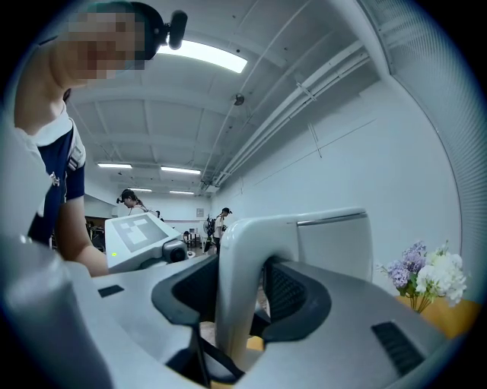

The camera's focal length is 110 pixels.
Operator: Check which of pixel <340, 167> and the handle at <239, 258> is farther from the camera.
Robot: pixel <340, 167>
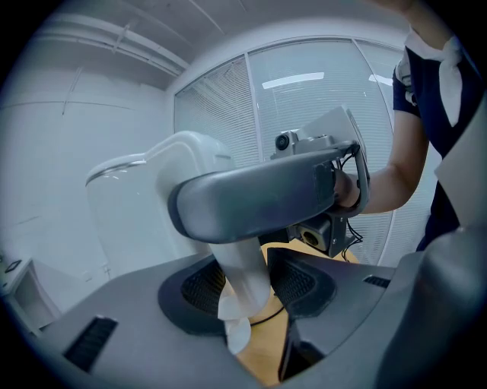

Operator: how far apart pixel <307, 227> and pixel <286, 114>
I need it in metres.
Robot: 0.91 metres
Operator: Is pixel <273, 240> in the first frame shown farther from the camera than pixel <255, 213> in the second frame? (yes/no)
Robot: yes
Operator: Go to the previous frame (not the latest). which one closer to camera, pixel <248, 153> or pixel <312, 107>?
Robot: pixel <312, 107>
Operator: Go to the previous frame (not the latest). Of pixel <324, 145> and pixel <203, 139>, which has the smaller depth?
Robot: pixel <324, 145>
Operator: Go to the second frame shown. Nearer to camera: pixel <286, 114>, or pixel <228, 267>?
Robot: pixel <228, 267>
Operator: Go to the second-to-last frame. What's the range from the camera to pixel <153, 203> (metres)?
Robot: 4.41 metres
